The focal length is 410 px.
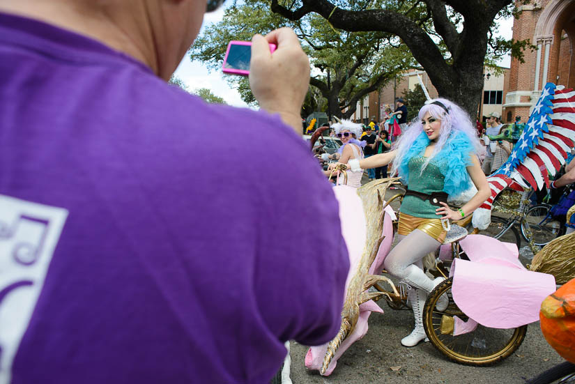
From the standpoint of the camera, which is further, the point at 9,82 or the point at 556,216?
the point at 556,216

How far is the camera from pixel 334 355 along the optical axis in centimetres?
282

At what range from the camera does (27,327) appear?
0.43 m

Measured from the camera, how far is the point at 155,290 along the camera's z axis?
0.45m

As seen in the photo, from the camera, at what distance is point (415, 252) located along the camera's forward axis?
3.12 meters

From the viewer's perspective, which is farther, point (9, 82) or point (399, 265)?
point (399, 265)

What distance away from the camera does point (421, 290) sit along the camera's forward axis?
10.7 ft

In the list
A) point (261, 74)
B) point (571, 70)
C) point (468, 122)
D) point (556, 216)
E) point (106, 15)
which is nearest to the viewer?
point (106, 15)

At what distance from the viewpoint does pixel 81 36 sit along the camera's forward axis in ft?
1.58

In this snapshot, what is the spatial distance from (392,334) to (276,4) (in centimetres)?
824

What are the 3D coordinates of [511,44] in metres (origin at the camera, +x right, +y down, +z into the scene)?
(6.33, -4.17, 11.55)

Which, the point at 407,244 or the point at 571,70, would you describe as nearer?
the point at 407,244

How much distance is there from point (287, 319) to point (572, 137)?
13.9 ft

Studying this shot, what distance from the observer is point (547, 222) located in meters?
6.26

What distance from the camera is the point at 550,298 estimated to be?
6.32 ft

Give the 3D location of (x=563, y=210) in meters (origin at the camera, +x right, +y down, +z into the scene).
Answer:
(3.68, 0.25, 5.46)

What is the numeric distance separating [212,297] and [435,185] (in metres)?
3.05

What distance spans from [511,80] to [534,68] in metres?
2.02

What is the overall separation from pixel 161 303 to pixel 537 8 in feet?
92.6

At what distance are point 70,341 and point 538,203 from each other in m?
7.63

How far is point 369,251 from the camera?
2.67m

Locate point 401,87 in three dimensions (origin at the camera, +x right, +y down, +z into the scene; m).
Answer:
(13.88, -12.77, 50.03)

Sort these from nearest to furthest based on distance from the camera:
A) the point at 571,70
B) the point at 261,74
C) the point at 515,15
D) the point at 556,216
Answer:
the point at 261,74 < the point at 556,216 < the point at 515,15 < the point at 571,70
